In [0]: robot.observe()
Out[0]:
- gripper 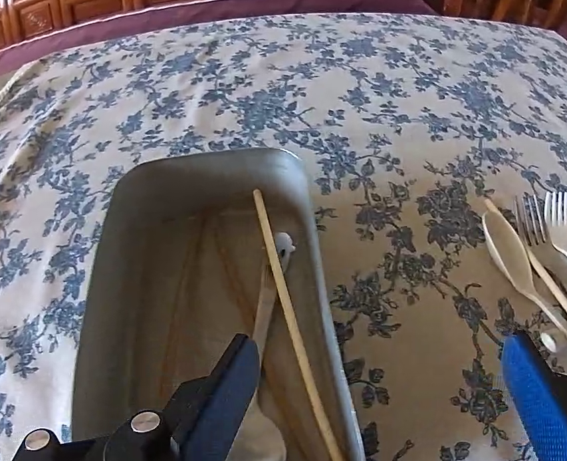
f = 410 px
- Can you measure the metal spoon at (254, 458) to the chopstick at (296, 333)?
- 7.9 cm
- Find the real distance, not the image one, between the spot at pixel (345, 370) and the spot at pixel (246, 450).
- 7.2 cm
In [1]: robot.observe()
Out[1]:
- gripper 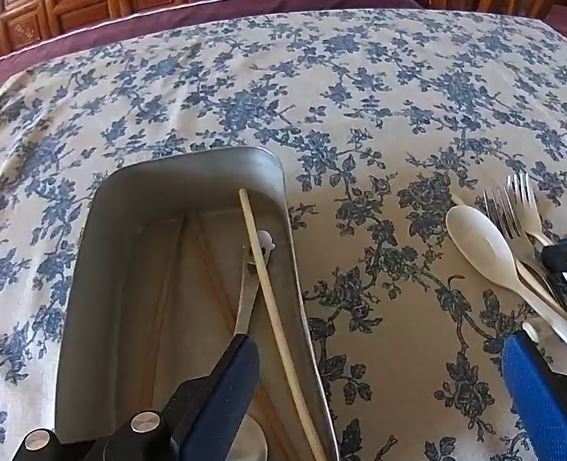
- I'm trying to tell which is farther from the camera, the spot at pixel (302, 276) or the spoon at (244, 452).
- the spot at pixel (302, 276)
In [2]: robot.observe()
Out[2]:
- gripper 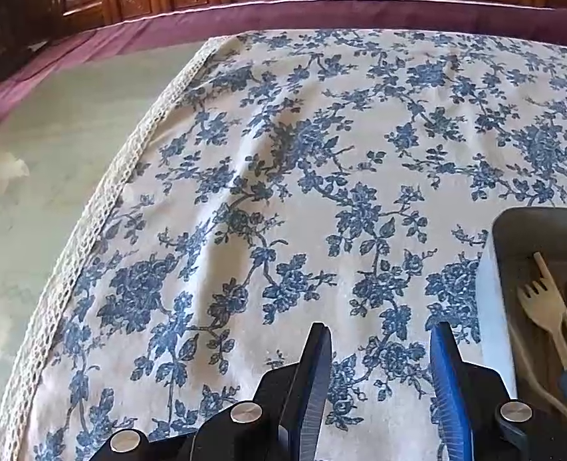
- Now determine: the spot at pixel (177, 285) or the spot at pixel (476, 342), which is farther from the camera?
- the spot at pixel (177, 285)
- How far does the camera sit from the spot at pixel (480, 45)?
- 49.4 cm
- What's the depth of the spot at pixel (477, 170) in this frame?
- 31.5 cm
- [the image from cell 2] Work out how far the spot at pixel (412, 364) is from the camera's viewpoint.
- 22.2 cm
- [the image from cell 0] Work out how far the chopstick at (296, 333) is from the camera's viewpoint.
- 22.9 cm
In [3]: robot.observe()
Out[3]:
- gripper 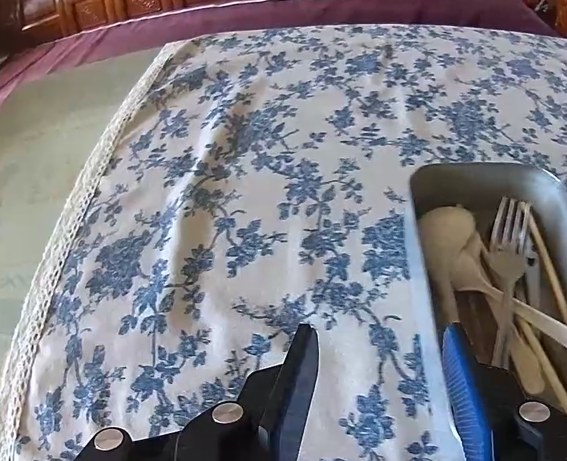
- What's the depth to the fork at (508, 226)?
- 25.6 cm
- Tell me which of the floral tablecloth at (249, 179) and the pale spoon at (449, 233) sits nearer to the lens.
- the pale spoon
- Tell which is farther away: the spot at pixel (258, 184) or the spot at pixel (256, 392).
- the spot at pixel (258, 184)
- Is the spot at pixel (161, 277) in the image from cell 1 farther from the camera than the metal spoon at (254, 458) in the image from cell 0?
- yes
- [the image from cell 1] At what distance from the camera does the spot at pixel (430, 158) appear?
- 32.2 cm
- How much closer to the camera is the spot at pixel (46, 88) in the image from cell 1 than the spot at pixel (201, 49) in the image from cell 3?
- 10.1 cm
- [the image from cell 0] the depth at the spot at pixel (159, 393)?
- 21.1 cm
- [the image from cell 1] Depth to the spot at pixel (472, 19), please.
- 57.5 cm
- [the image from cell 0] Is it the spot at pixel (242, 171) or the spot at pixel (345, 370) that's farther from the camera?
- the spot at pixel (242, 171)
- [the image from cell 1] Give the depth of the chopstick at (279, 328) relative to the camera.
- 22.7 cm
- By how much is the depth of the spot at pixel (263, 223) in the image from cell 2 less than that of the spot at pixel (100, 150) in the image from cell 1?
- 5.6 cm
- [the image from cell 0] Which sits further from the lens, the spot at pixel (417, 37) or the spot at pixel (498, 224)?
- the spot at pixel (417, 37)
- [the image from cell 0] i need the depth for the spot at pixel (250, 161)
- 26.5 cm
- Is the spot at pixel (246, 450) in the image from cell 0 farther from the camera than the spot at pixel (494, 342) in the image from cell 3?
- no
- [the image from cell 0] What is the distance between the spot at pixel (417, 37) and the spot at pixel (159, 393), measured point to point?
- 54.8 cm
